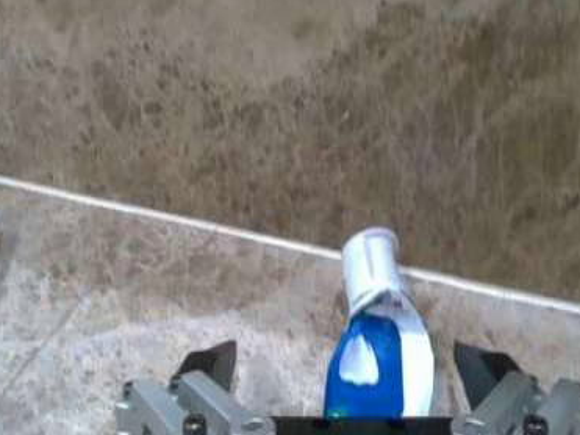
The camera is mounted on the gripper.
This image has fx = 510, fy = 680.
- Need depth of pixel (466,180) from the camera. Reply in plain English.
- Relative to the camera, pixel (466,180) sits at a depth of 23.5cm.
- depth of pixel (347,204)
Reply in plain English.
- The estimated depth of pixel (347,204) from the camera is 26.1cm.
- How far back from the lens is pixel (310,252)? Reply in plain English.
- Seen from the camera, pixel (310,252) lies at a depth of 27.9cm.
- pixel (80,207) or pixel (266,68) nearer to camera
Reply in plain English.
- In the depth comparison of pixel (80,207) and pixel (266,68), the closer one is pixel (266,68).
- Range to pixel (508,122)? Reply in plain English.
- Seen from the camera, pixel (508,122) lies at a depth of 21.6cm.
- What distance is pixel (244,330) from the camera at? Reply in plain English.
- The estimated depth of pixel (244,330) from the camera is 24.9cm.
